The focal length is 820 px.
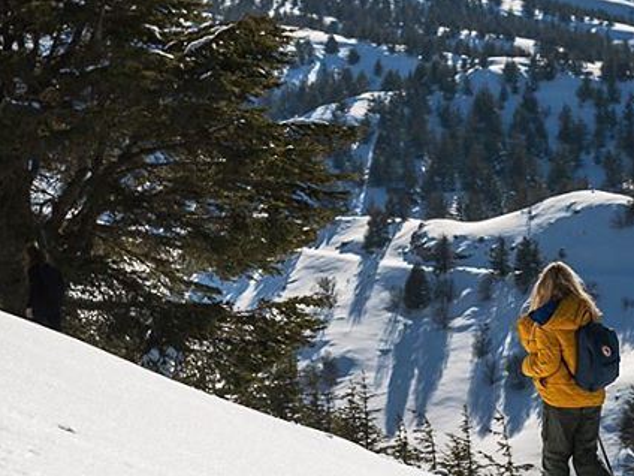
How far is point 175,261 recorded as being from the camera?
11.3 metres

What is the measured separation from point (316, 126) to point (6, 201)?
388 cm

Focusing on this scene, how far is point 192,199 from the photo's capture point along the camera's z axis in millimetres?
10375

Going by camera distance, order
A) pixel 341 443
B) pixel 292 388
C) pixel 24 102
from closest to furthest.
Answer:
pixel 341 443 < pixel 24 102 < pixel 292 388

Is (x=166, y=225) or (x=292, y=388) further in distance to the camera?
(x=292, y=388)

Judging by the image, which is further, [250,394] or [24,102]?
[250,394]

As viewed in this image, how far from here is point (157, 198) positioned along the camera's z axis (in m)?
10.2

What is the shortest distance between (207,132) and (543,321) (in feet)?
17.3

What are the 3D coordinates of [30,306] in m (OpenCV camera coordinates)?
(-2.73, 0.65, 7.92)

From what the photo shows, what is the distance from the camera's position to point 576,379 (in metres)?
5.41

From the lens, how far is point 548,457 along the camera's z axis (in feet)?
19.2

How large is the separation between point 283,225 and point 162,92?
229 cm

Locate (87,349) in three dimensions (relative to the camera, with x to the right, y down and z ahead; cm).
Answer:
(-123, 59, 443)

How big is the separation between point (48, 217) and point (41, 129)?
2096 mm

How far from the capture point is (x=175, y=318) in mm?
10066

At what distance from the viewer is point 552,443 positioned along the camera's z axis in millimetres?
5788

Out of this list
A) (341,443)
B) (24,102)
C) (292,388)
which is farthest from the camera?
(292,388)

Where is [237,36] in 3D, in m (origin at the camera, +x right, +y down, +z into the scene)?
(-0.93, -2.35, 9.46)

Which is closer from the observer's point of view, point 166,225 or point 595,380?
point 595,380

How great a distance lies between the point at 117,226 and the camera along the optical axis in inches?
411

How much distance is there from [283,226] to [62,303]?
295 cm

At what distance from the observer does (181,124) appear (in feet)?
30.2

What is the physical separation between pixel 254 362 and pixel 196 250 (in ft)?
5.26
